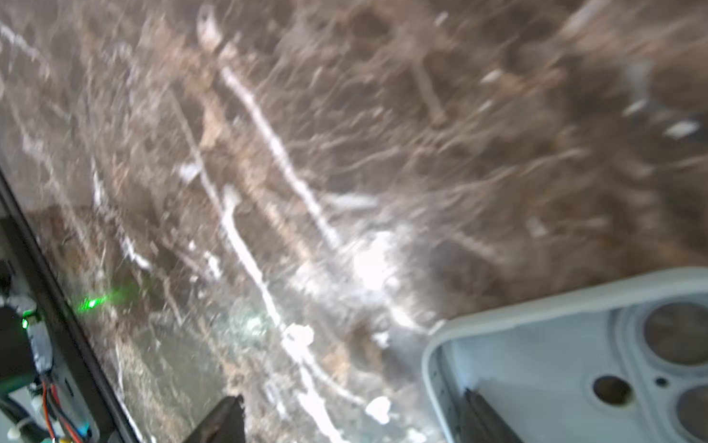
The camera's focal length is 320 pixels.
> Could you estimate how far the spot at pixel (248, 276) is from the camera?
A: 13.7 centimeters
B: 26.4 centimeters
A
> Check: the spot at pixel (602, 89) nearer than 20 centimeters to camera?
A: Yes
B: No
A
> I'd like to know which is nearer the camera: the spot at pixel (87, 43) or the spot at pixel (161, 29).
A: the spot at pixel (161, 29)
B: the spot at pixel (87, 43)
A
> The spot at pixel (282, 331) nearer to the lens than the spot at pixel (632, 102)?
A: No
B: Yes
A
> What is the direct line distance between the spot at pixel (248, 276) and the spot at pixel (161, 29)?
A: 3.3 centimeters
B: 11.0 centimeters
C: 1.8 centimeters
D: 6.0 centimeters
B
